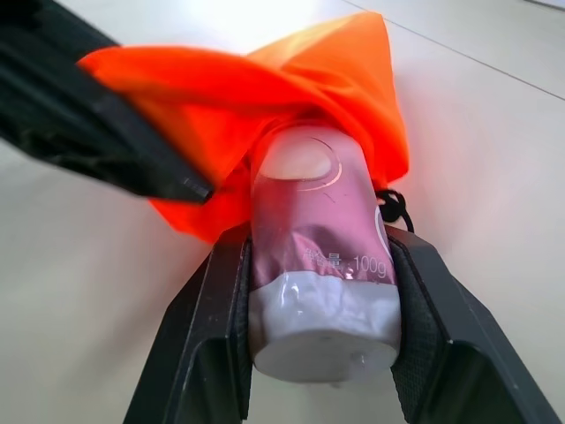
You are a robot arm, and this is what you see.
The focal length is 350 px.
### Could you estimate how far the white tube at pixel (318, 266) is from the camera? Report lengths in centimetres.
6.5 cm

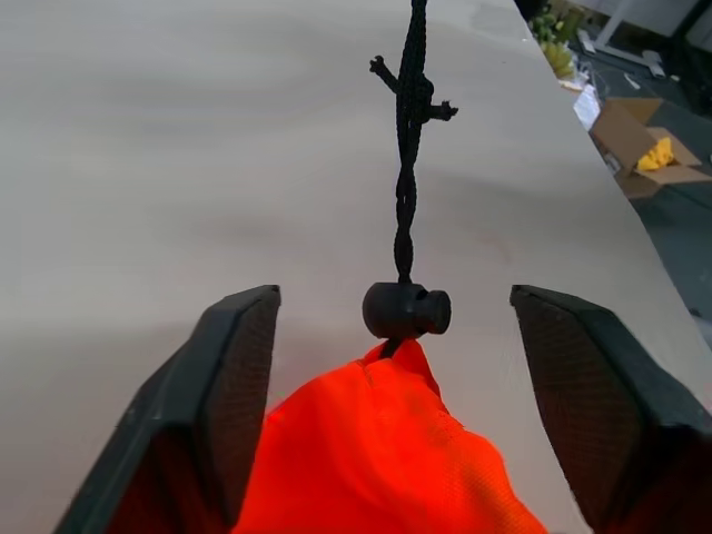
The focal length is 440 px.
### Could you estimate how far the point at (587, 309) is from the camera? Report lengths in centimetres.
7.9 cm

